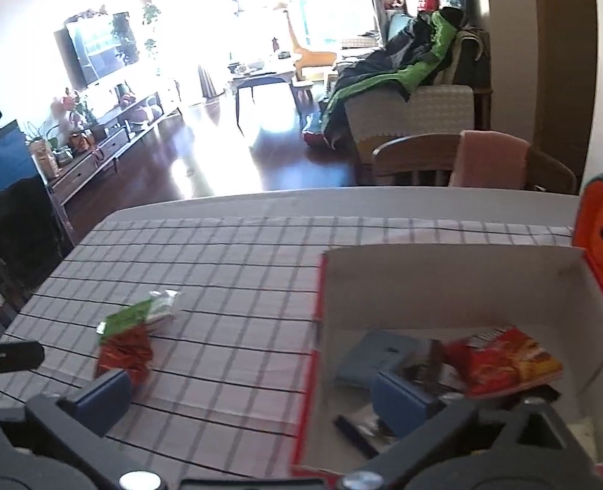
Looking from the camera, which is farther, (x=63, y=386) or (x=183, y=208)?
(x=183, y=208)

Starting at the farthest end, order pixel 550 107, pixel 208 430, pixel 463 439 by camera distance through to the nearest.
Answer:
1. pixel 550 107
2. pixel 208 430
3. pixel 463 439

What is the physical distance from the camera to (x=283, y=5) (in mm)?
3951

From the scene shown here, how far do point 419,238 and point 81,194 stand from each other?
303.4 centimetres

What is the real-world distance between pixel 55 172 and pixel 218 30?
2.928 metres

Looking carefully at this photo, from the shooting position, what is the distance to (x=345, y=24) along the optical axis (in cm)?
405.9

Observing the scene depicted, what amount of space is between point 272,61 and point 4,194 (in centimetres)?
324.1

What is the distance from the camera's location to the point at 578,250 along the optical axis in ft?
1.010

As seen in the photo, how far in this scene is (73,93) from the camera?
2725 millimetres

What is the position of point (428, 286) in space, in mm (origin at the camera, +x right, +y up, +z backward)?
(126, -38, -360)

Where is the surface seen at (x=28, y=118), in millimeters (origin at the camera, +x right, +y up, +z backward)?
(-2083, 1073, -2303)

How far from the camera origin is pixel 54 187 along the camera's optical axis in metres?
2.260

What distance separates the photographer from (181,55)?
4.101 meters

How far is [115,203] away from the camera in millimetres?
2657

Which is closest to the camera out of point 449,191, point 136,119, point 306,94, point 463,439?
point 463,439

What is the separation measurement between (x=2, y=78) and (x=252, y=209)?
2761mm

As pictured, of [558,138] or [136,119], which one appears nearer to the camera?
[558,138]

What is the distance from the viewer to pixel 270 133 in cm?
328.1

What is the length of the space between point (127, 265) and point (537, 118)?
2222mm

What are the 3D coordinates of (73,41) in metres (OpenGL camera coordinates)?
(-1.989, 1.954, -2.663)

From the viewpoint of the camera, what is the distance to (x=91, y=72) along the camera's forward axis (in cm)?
297.4

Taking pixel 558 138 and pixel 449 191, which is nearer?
pixel 449 191

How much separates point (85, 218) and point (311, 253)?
8.384 feet
